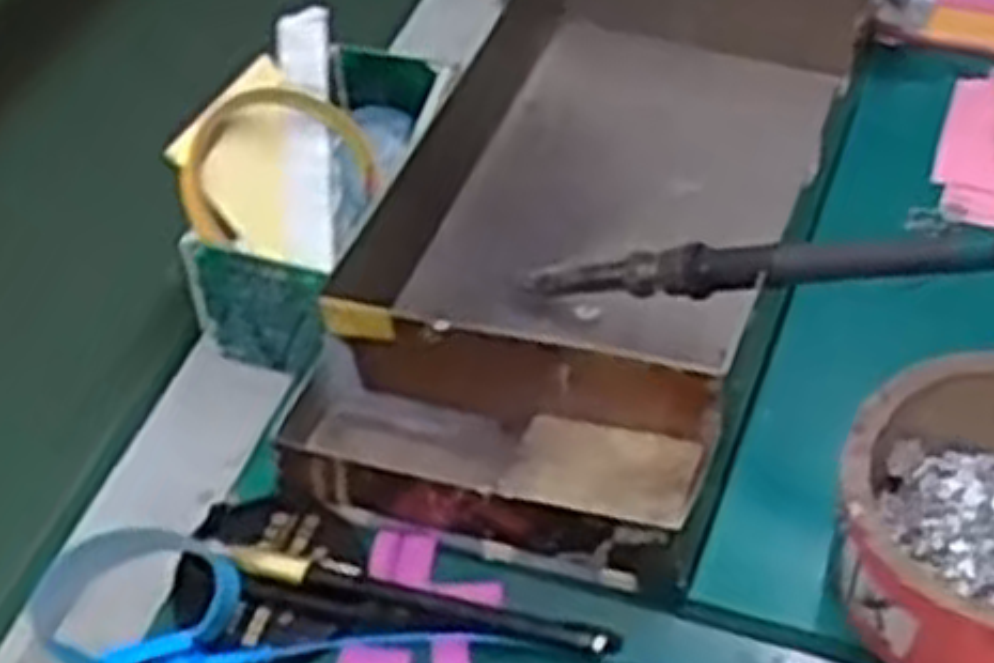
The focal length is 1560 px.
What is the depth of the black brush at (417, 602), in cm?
56.2
